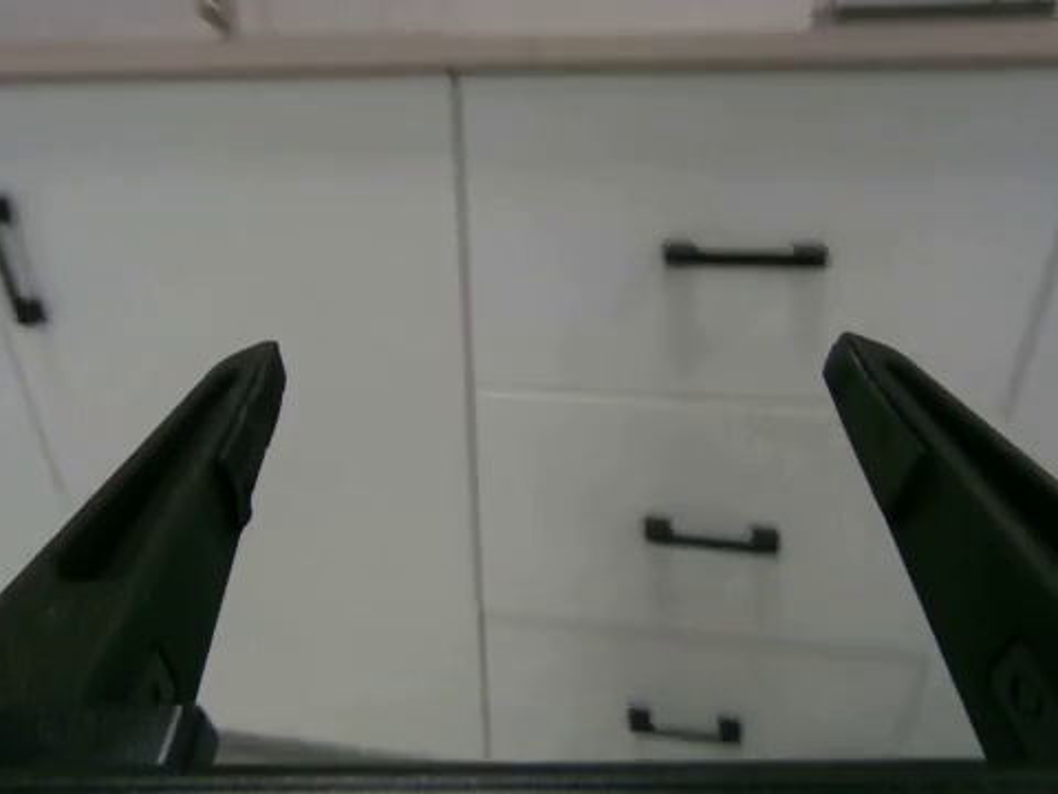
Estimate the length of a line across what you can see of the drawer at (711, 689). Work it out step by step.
Real size ≈ 37.4 cm
Opposite edges: (490, 689), (915, 689)
Size in pixels = 915 - 490 = 425 px
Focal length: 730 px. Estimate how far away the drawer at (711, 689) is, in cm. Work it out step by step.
Depth = focal length × real size / size in pixels = 730 × 37.4 / 425 = 64.2 cm
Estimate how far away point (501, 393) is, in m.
0.55
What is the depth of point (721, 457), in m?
0.54
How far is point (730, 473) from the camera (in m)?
0.55
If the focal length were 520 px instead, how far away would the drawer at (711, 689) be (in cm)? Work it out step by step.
Depth = focal length × real size / size in pixels = 520 × 37.4 / 425 = 45.8 cm
